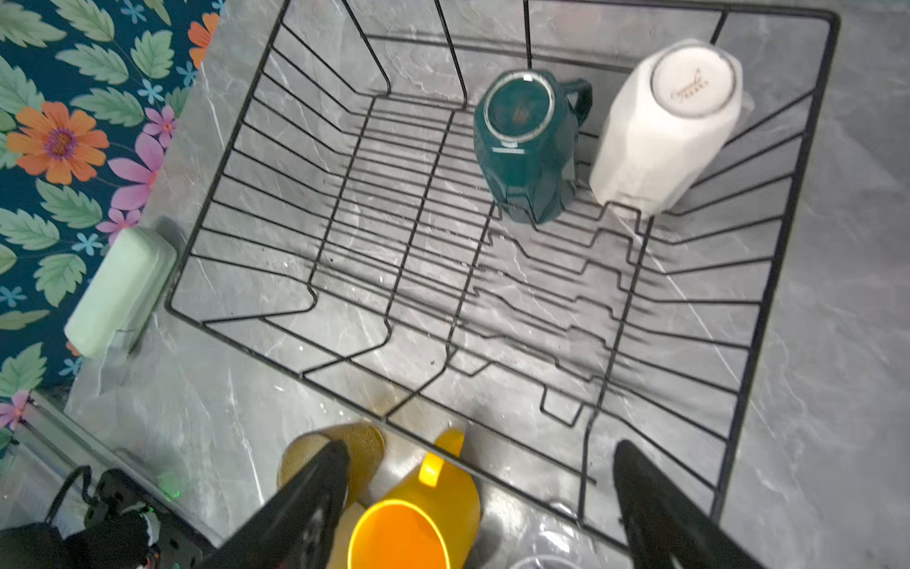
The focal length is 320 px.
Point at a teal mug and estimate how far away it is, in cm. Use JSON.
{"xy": [529, 148], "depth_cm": 20.7}
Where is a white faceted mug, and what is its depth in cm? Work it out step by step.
Location: (664, 129)
Edge pixels: (615, 97), (712, 159)
Size in pixels = √((712 − 615)² + (159 − 97)²) = 115 px
Physical size ≈ 7.2 cm
Distance from the camera = focal length × physical size ÷ size in pixels = 320 × 7.2 ÷ 115 = 20.0 cm
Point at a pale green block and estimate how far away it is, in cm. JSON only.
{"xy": [117, 290], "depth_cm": 42.3}
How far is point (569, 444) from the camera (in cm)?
30.0
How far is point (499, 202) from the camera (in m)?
0.28
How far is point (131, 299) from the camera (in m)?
0.43
